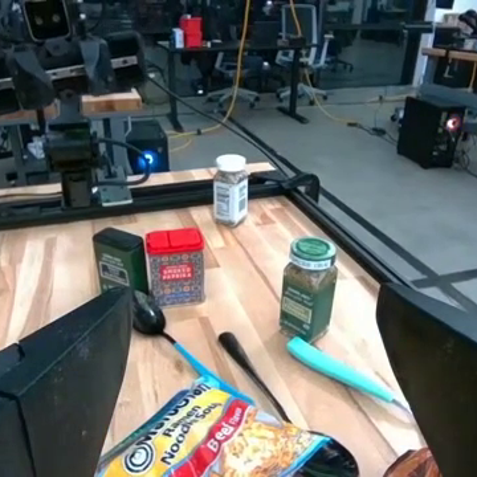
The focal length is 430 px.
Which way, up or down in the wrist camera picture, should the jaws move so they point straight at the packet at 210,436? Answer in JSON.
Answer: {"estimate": "down"}
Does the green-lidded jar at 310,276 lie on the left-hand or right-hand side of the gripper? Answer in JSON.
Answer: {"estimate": "right"}
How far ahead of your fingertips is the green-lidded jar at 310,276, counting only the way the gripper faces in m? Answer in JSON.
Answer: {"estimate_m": 0.284}
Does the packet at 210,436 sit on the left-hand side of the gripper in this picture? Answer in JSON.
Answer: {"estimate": true}
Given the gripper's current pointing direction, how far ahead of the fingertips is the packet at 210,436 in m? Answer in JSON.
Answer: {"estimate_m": 0.137}
